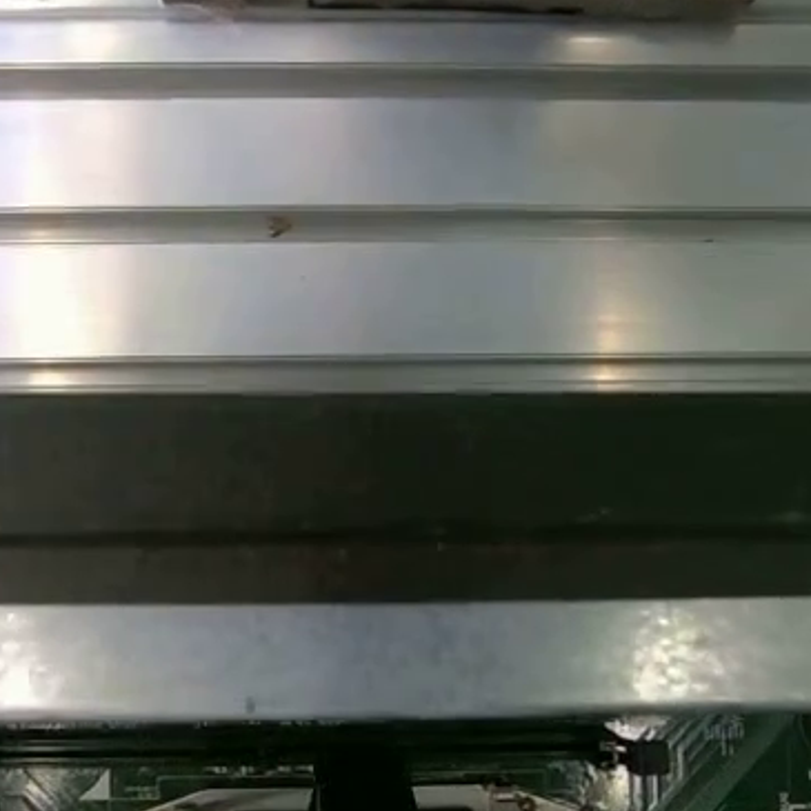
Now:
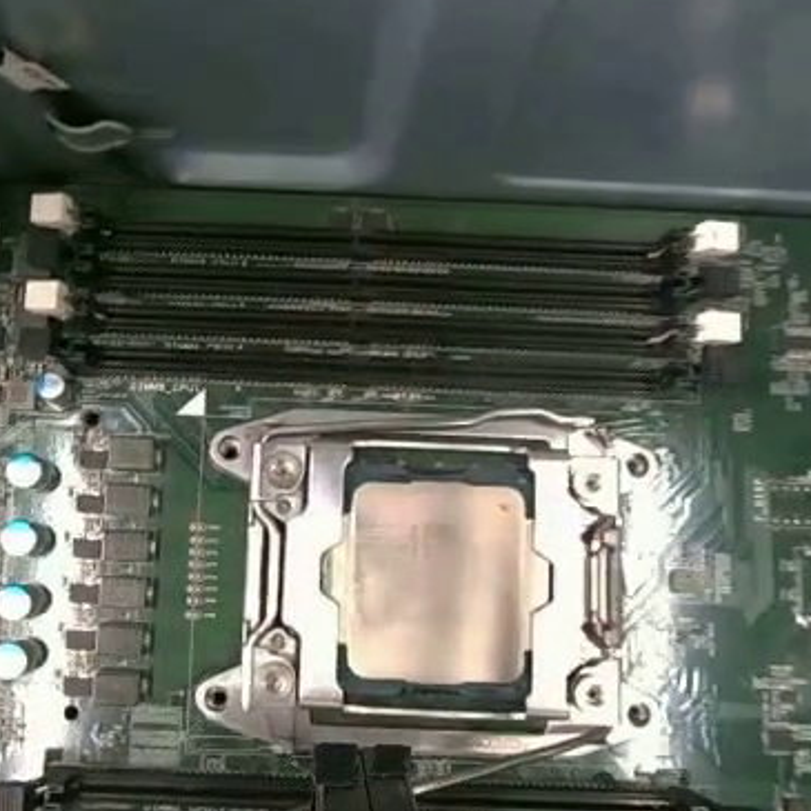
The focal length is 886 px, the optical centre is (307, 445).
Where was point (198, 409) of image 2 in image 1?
[103, 793]
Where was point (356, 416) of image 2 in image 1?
[270, 793]
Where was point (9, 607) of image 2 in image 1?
out of view
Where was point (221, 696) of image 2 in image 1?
out of view
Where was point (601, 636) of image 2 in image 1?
out of view
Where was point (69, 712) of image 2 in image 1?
out of view
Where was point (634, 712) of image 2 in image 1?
out of view
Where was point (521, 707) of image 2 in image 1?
out of view
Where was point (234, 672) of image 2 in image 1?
out of view
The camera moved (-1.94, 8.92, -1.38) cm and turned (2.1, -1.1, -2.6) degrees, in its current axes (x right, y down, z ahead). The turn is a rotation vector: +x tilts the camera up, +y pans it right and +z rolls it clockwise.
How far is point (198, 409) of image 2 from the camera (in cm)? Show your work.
Match in image 1: (103, 793)
Lens distortion: small
Without the rotation = (103, 793) rotated by (-2.1, 1.1, 2.6) degrees = (101, 820)
Shift in y = 820 − 409 = 411 px
Pixels from centre = 820 − 445 = 375 px
Depth = (focal length × move down − pixels from centre × move ahead) / shift = (886 × 8.92 − 375 × (-1.38)) / 411 = (7903.12 − (-517.5)) / 411 = 8420.62 / 411 = 20.5 cm
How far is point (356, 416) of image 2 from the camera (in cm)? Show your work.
Match in image 1: (270, 793)
Lens distortion: small
Without the rotation = (270, 793) rotated by (-2.1, 1.1, 2.6) degrees = (270, 829)
Shift in y = 829 − 416 = 413 px
Pixels from centre = 829 − 445 = 384 px
Depth = (focal length × move down − pixels from centre × move ahead) / shift = (886 × 8.92 − 384 × (-1.38)) / 413 = (7903.12 − (-529.92)) / 413 = 8433.04 / 413 = 20.4 cm
